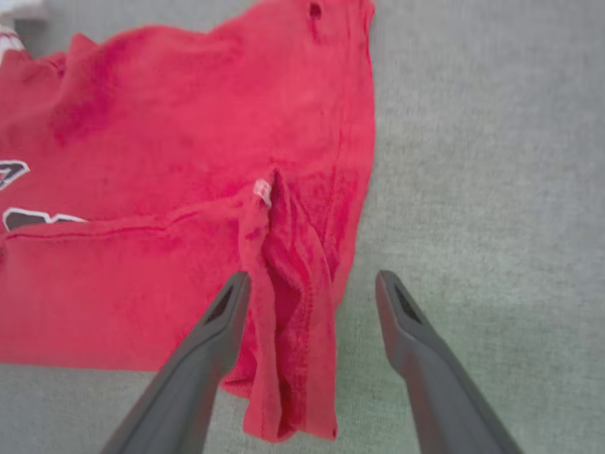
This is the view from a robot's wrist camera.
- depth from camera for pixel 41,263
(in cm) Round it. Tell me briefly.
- From where the picture was taken, pixel 41,263 is about 18 cm away.
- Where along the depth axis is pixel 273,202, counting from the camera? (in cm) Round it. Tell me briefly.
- Pixel 273,202 sits 14 cm from the camera.
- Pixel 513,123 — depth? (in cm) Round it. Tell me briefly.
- The camera sees pixel 513,123 at a depth of 15 cm.
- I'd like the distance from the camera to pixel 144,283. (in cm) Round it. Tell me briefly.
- From the lens, pixel 144,283 is about 16 cm away.
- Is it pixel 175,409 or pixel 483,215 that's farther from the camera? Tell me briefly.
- Between pixel 175,409 and pixel 483,215, the more distant from the lens is pixel 483,215.
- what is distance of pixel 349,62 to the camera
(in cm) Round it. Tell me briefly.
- Along the camera's viewing axis, pixel 349,62 is 16 cm out.
